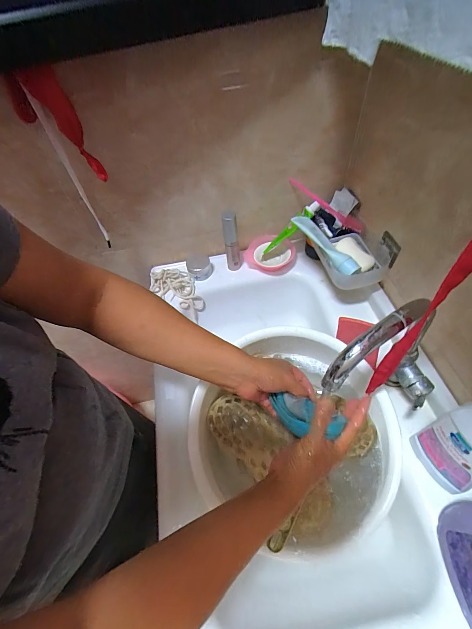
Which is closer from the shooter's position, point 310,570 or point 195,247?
point 310,570

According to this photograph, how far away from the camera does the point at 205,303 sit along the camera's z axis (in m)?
0.72

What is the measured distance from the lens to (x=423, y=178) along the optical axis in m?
0.46

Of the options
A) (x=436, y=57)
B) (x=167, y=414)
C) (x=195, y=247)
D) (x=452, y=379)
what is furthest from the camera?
(x=195, y=247)

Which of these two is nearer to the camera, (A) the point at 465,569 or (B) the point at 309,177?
(A) the point at 465,569

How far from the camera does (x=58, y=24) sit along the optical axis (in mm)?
353

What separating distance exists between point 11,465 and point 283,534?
0.36m

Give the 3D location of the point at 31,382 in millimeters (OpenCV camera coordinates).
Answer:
(-186, 62, 270)

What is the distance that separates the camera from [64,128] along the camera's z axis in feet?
1.52

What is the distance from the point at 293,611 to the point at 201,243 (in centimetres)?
68.8

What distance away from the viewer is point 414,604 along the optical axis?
39.1 centimetres

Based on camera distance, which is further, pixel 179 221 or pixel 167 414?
pixel 179 221

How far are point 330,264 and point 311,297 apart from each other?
0.405ft

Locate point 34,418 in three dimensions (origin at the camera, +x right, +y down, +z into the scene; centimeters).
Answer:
(-17.6, 9.1, 26.0)

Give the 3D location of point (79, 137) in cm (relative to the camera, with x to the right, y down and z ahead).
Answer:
(-25.5, -28.8, 48.4)

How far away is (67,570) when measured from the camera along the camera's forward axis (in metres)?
0.33

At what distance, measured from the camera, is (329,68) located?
19.69 inches

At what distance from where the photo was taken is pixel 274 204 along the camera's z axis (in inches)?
27.16

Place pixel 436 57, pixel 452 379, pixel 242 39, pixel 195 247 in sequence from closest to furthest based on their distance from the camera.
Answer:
1. pixel 436 57
2. pixel 242 39
3. pixel 452 379
4. pixel 195 247

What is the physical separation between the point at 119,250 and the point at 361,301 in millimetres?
562

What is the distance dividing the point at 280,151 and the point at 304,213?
0.14m

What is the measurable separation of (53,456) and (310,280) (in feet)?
1.93

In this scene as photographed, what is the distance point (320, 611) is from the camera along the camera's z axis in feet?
1.39
